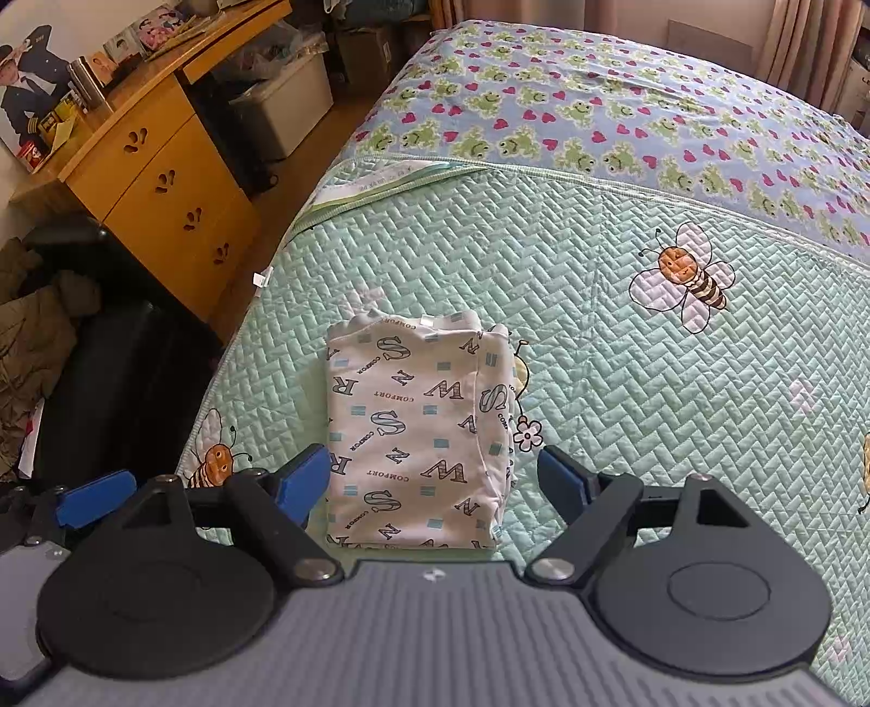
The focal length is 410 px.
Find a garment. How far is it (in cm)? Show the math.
Location: (421, 394)
Endpoints: (330, 428), (511, 430)
Apparent span = √((511 − 330)² + (430 − 428)²) = 181 px
Real span ≈ 17.6 cm
Depth = focal length × real span ÷ apparent span = 410 × 17.6 ÷ 181 = 39.9 cm
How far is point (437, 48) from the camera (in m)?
0.805
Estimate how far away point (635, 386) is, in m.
0.399
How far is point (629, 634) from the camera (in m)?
0.039
